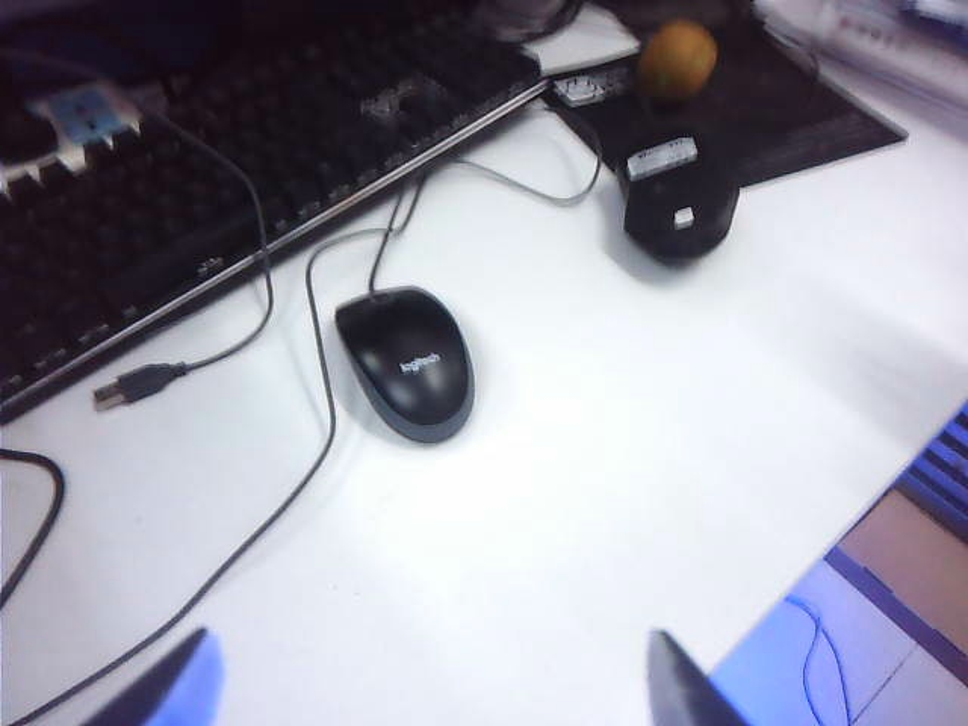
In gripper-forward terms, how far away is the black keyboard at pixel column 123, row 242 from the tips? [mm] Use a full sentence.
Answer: The fingertips would come level with the black keyboard at pixel column 123, row 242 after a forward move of 300 millimetres.
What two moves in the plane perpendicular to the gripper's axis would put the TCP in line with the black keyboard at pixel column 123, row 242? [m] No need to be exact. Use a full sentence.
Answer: In the tool frame, pointing the fingers straight at the black keyboard at pixel column 123, row 242 calls for a shift of 0.20 metres left and 0.05 metres down.
